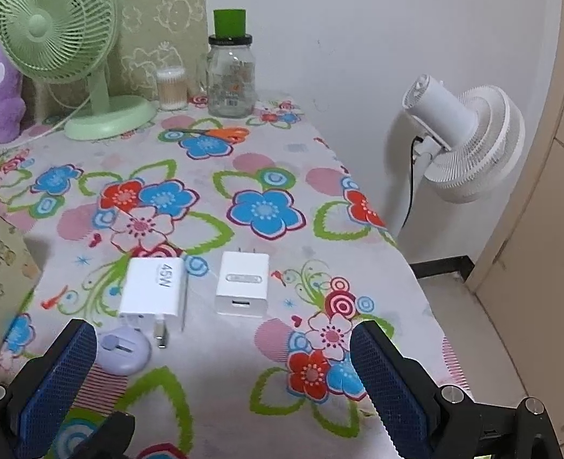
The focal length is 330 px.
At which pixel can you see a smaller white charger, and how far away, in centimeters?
(242, 283), 24.2 centimeters

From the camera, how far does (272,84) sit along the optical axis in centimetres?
65.4

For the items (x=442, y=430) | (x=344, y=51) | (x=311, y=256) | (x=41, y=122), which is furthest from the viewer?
(x=344, y=51)

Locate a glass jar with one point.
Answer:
(232, 78)

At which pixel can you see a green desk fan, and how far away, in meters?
[63, 40], 0.319 meters

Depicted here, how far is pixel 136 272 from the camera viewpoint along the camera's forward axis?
0.768ft

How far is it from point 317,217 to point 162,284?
180mm

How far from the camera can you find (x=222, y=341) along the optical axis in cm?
22.8

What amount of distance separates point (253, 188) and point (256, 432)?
10.38 inches

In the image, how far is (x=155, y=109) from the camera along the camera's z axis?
21.64 inches

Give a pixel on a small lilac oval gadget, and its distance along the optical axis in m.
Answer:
(125, 351), 0.201 m

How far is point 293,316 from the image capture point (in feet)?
0.825

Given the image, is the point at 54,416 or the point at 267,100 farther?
the point at 267,100

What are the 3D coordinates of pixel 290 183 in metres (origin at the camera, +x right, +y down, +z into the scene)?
(0.011, -0.054, 0.392)

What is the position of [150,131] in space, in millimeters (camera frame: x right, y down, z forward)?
(-207, -159, 485)

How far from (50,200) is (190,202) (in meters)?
0.180

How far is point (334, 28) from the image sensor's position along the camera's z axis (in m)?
0.600

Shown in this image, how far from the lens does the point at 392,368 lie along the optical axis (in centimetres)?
8.6

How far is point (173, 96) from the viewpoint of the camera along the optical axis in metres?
0.548

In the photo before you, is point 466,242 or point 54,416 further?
point 466,242

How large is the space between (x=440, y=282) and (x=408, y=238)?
14.28 inches
